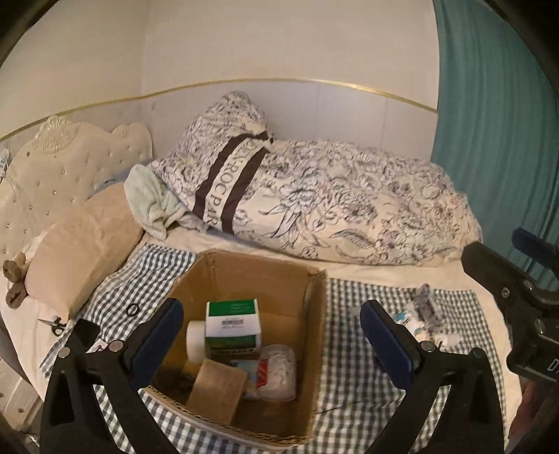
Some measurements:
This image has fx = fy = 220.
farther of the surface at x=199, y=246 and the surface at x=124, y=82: The surface at x=124, y=82
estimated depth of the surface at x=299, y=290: 392 mm
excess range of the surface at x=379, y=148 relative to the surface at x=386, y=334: 982 mm
